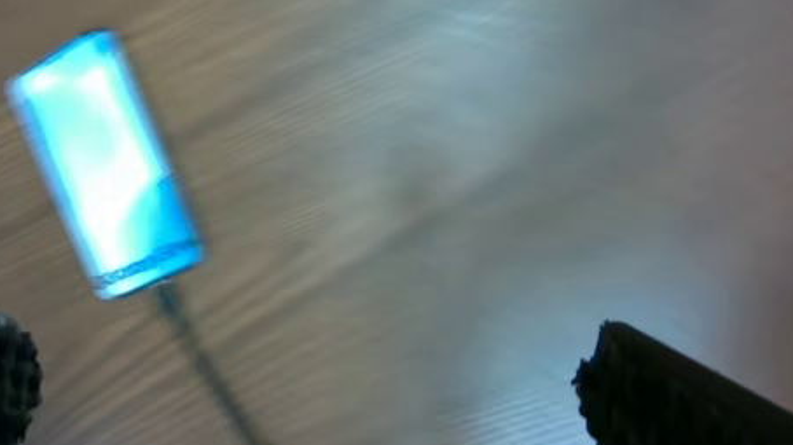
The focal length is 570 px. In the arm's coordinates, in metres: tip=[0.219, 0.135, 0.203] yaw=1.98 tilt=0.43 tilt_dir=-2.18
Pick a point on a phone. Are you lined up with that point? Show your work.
Phone: at (77, 105)
Where the gripper would land: (416, 178)
Error right in the picture ≈ -0.213 m
Error up in the picture ≈ 0.038 m
Picture right, in the arm's axes = (cos(yaw), sin(yaw)) = (cos(1.98), sin(1.98)) = (-0.398, 0.917)
Picture up, in the arm's axes = (-sin(yaw), cos(yaw)) = (-0.917, -0.398)
Move = error right * picture right + error up * picture up = -0.213 * (-0.398, 0.917) + 0.038 * (-0.917, -0.398) = (0.050, -0.210) m
Target = tip + move = (0.219, 0.135) + (0.050, -0.210) = (0.269, -0.075) m
Distance to move = sqrt(0.050^2 + (-0.210)^2) = 0.216 m
Lined up (within 0.02 m)? 0.216 >= 0.02, so no
